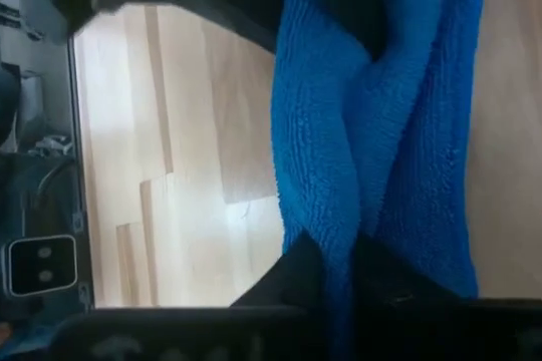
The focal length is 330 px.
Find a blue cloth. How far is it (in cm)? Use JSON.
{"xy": [370, 115], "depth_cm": 10.1}
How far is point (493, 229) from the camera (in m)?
0.093
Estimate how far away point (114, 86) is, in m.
0.248
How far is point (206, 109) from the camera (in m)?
0.177
